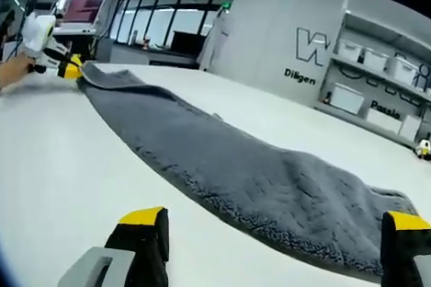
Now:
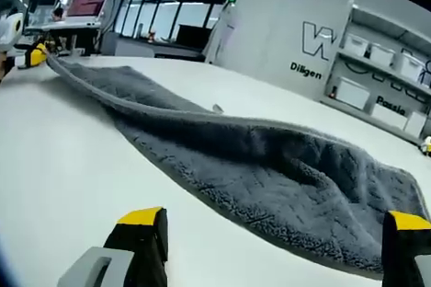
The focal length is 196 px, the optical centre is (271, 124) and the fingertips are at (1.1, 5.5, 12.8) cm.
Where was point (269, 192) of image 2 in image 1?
[271, 200]
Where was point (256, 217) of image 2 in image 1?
[259, 223]
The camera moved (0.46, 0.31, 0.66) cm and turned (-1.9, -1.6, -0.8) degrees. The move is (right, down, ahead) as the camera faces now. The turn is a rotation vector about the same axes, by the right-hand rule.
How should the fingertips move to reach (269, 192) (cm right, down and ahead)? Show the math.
Same point in image 1: (271, 200)
Lens distortion: small
With the camera's turn undone = (271, 200) rotated by (1.9, 1.6, 0.8) degrees = (275, 193)
Shift in x = 275 - 269 = 6 px, too small to triangulate
Depth by eye ≈ 17.1 cm
Right of the camera ≈ -0.2 cm
Down from the camera ≈ 6.3 cm
Offset = (right, down, depth) - fingertips = (-0.2, 6.3, 17.1) - (1.1, 5.5, 12.8) = (-1.3, 0.8, 4.3) cm
Between the fingers? no
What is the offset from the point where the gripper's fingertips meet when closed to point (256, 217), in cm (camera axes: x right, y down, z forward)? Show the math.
Same point in image 1: (259, 223)
Lens distortion: too large to triangulate
Depth by eye ≈ 13.7 cm
Right of the camera ≈ -1.1 cm
Down from the camera ≈ 7.1 cm
Offset = (right, down, depth) - fingertips = (-1.1, 7.1, 13.7) - (1.1, 5.5, 12.8) = (-2.2, 1.6, 0.9) cm
Between the fingers? maybe
